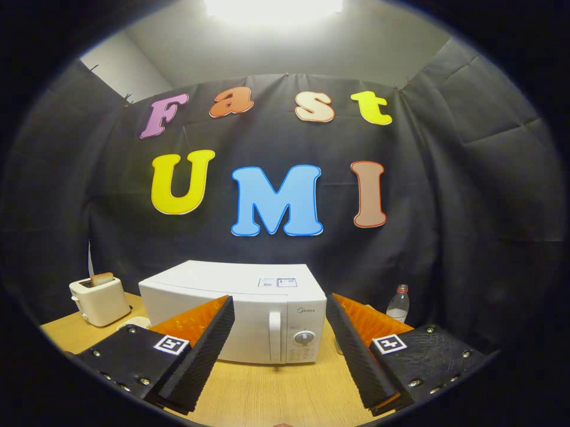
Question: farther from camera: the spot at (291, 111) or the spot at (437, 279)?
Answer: The spot at (291, 111).

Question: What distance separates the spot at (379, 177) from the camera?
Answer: 71.3 cm.

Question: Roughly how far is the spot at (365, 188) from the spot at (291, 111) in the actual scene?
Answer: 51.0 cm.

